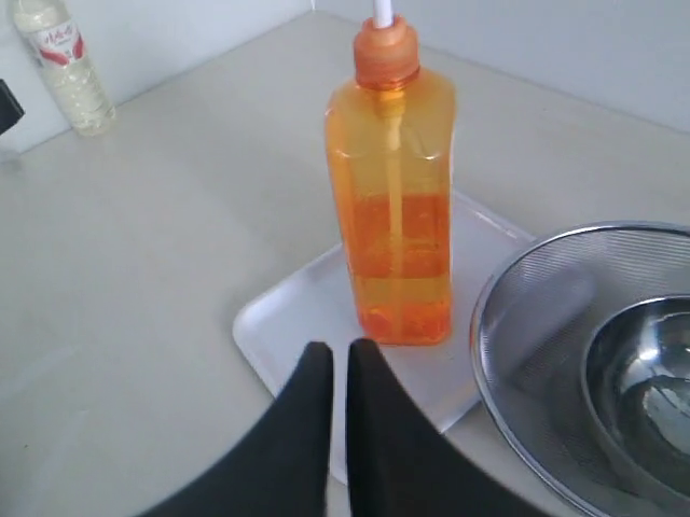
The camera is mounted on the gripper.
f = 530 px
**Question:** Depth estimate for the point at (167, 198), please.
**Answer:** The camera is 64.5 centimetres from the point at (167, 198).

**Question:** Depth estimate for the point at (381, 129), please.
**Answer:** The camera is 29.6 centimetres from the point at (381, 129).

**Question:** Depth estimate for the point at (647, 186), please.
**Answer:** The camera is 53.0 centimetres from the point at (647, 186).

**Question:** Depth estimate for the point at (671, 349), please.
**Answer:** The camera is 34.5 centimetres from the point at (671, 349).

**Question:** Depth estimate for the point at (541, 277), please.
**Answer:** The camera is 39.7 centimetres from the point at (541, 277).

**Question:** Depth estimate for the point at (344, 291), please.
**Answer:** The camera is 49.2 centimetres from the point at (344, 291).

